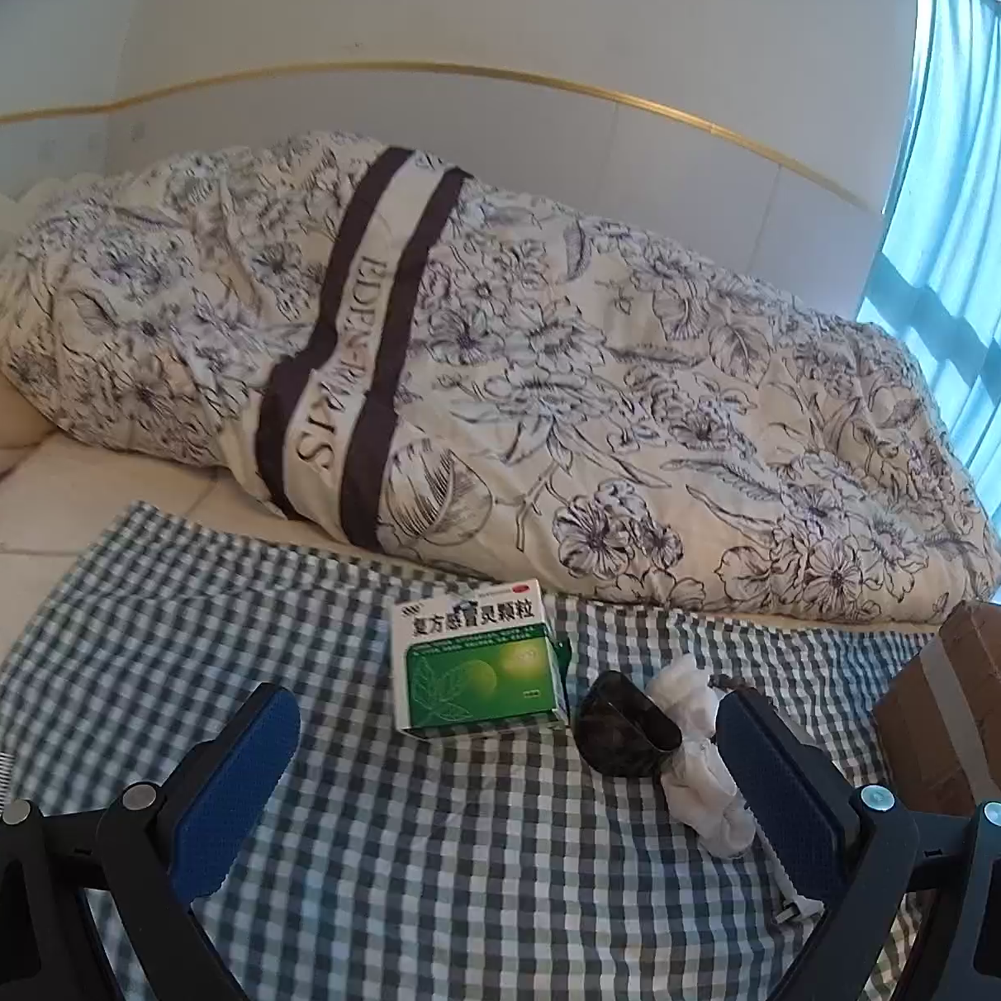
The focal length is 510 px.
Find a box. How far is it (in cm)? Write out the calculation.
Location: (477, 662)
Opposite edges: (472, 593), (486, 731)
Size in the image = sqrt((486 - 472)**2 + (731 - 593)**2) = 139 px
Real size ~ 7.8 cm
Depth = focal length * real size / size in the image = 510 * 7.8 / 139 = 28.6 cm
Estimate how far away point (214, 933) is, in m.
0.184
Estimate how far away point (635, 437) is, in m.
0.508
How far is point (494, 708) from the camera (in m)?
0.262
